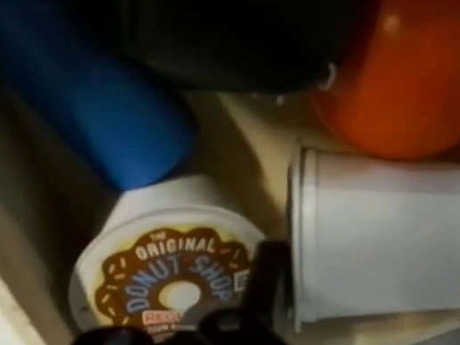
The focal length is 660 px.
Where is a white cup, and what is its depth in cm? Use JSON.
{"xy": [388, 217], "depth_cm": 15.5}
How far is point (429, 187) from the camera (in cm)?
16.0
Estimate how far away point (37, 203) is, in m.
0.158
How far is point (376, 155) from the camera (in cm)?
16.9
